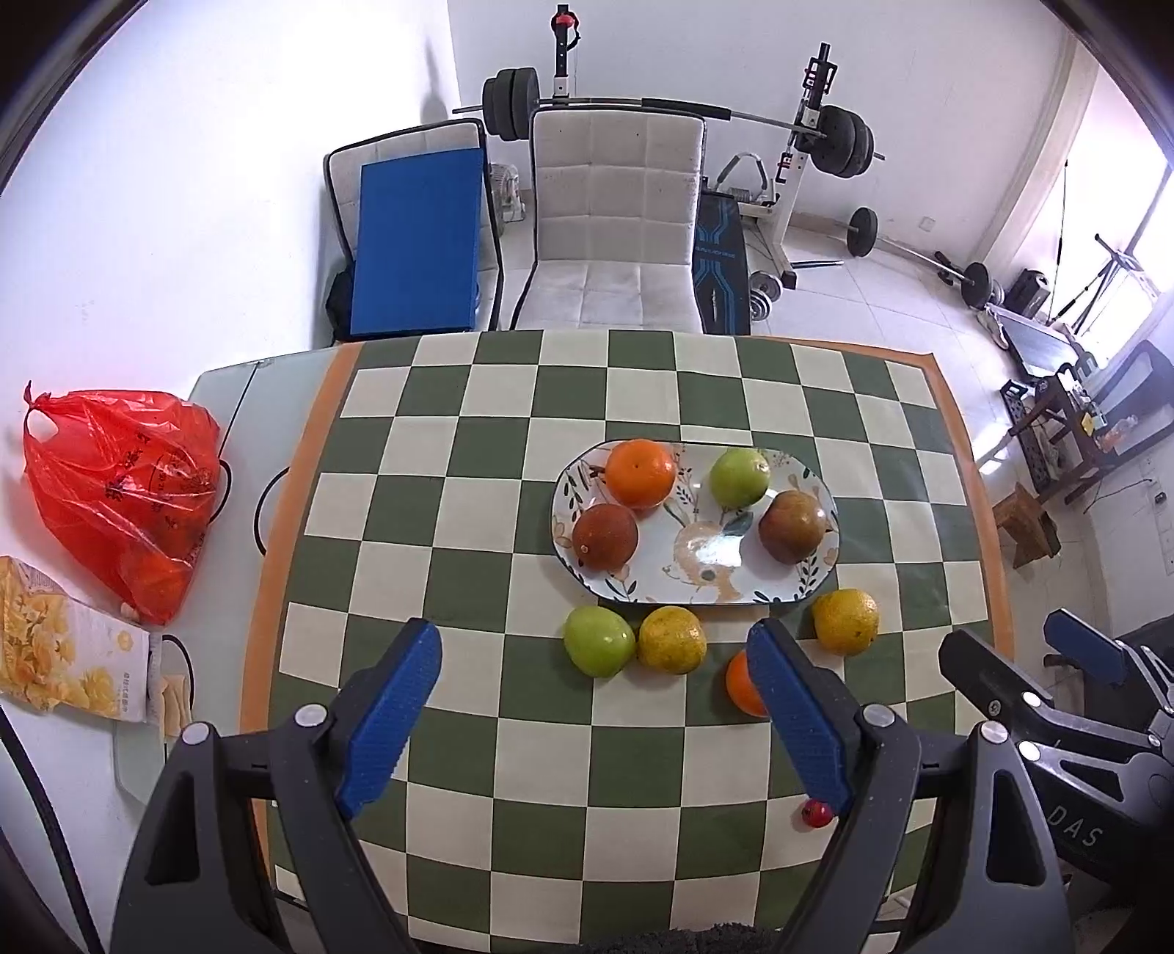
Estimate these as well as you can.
Prompt: When handing tools across in bottom-to-top image order, which of the green fruit at (596, 637) or the bright orange at (642, 468) passes over last?
Response: the bright orange

Prompt: Cropping away the lower part of the picture bit by bit, which of the green fruit at (596, 637) or the bright orange at (642, 468) is the last to remain?
Response: the bright orange

